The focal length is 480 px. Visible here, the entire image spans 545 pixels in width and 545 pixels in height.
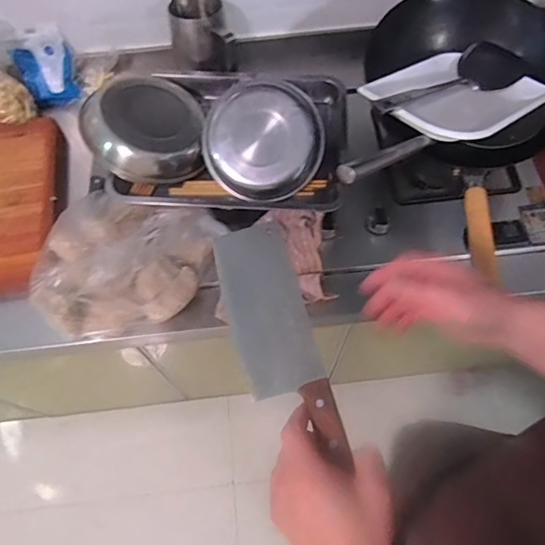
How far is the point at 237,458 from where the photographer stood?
4.465 feet

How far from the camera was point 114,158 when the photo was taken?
0.758 m

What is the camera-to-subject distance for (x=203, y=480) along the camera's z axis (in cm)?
141.0

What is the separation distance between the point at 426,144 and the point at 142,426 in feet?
3.660

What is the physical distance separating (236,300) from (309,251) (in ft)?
1.122

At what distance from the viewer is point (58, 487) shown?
4.613 feet

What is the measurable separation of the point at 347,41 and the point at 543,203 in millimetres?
500

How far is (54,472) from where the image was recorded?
1410 mm

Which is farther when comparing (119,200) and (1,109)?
(1,109)

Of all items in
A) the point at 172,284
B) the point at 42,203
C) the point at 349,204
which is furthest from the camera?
the point at 349,204

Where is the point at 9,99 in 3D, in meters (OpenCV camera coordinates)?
(-0.484, -0.318, 0.884)

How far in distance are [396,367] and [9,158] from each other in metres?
1.123

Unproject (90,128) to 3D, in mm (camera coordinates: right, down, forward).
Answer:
(-303, -240, 799)

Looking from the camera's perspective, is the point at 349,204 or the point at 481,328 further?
the point at 349,204

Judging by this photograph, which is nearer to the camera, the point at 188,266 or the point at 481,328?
the point at 481,328

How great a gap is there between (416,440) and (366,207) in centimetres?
44.4

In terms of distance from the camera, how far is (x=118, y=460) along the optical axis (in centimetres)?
141.6

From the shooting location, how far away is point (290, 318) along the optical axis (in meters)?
0.466

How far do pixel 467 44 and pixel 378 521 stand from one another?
2.646 ft

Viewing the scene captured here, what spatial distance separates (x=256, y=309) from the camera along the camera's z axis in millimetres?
468

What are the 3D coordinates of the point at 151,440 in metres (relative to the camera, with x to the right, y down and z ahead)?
(-0.354, 0.495, 1.411)

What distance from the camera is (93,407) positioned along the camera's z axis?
4.272 ft

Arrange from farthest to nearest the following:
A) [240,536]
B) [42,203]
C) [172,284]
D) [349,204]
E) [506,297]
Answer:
[240,536] > [349,204] > [42,203] > [172,284] > [506,297]
